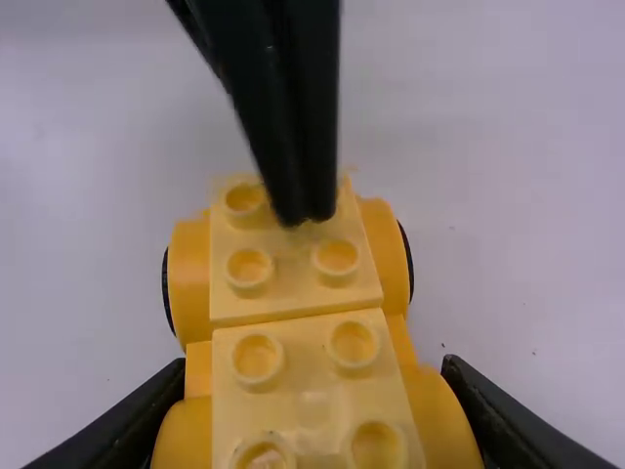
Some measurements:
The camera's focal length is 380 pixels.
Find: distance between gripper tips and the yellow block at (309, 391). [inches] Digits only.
1.3
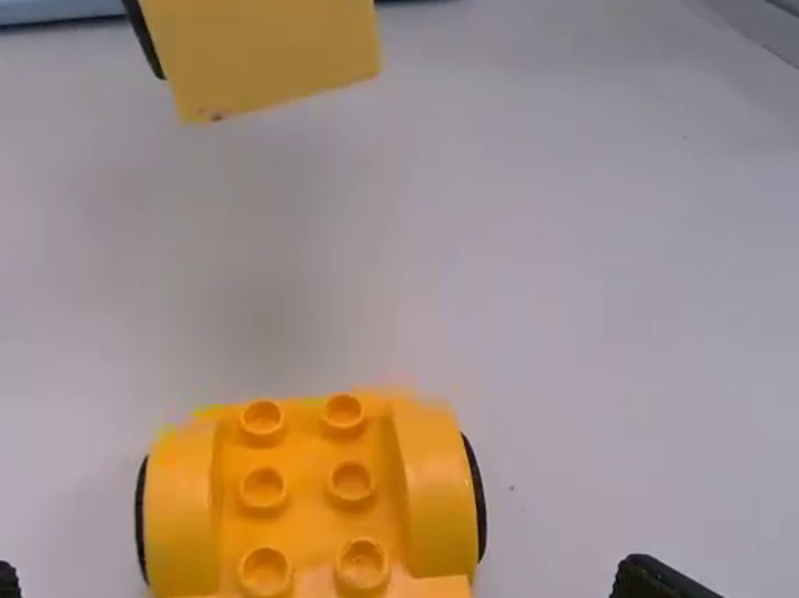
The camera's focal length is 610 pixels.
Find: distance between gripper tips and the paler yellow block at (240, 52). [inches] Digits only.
3.6
